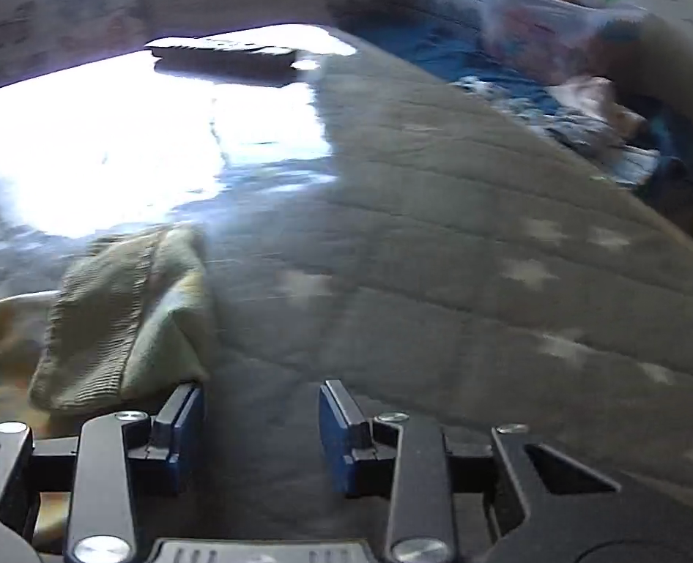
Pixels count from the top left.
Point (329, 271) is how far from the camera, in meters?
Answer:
The camera is 0.232 m from point (329, 271).
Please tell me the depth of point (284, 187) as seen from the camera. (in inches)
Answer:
The camera is 11.4 in from point (284, 187).
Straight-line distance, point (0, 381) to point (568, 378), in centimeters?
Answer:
I'd say 21.3 cm.
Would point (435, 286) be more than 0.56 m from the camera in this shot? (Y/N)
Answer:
N
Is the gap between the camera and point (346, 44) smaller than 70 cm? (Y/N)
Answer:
Y
